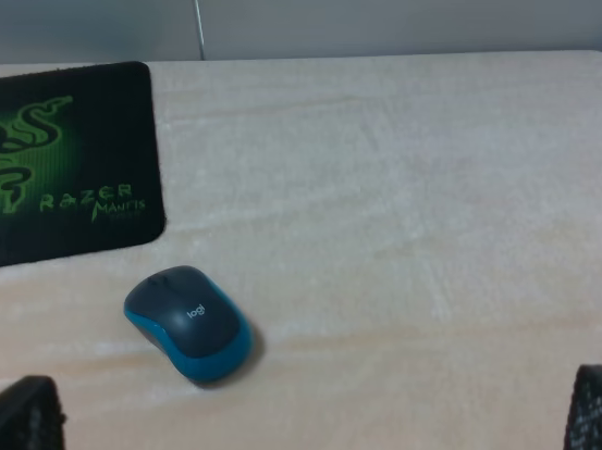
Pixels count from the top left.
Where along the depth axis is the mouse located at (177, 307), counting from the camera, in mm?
403mm.

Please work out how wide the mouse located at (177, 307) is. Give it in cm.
5.1cm.

